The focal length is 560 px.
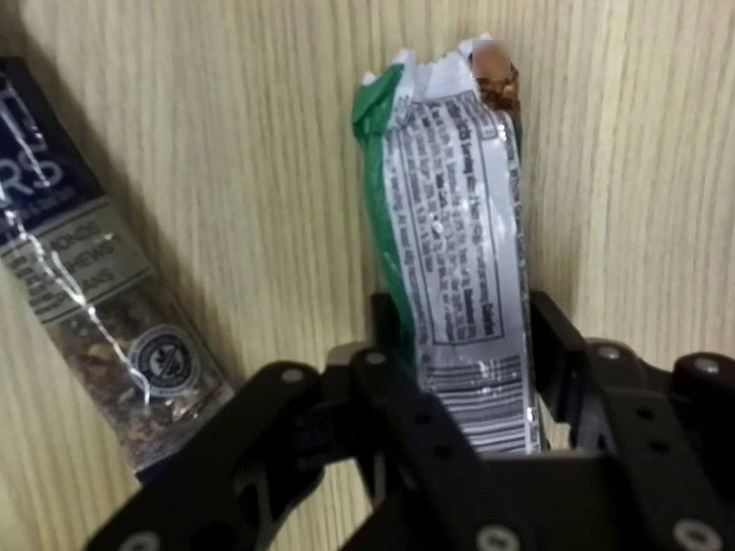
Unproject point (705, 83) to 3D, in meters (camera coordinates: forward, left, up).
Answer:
(0.153, -0.092, 0.052)

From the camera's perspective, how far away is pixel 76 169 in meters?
0.143

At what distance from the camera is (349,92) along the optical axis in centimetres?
15.1

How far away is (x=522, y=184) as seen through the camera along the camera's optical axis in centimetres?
16.0

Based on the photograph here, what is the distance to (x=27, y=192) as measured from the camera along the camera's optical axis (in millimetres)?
137

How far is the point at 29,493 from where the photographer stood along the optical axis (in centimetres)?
18.6

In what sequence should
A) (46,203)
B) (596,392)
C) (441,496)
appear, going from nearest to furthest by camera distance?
(441,496) → (596,392) → (46,203)

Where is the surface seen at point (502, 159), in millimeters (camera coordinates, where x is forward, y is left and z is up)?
(131, -32, 27)

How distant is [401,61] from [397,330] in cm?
7.0

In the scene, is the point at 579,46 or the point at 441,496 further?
the point at 579,46

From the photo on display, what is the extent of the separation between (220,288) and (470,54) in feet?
0.313

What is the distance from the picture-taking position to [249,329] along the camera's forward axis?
0.561ft

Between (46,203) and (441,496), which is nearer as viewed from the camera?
(441,496)

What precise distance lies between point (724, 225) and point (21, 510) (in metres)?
0.242

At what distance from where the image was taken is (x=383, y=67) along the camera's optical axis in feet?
0.490

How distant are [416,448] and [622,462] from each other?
0.100 feet

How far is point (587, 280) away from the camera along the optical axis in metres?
0.169

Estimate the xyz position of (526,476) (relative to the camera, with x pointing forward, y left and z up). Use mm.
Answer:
(91, -25, -32)

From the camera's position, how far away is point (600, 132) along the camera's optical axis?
0.156 m

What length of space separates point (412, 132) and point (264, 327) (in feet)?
0.248

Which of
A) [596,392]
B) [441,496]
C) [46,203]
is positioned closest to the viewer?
[441,496]

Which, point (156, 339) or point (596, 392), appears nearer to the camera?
point (596, 392)

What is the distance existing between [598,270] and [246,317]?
0.107 m
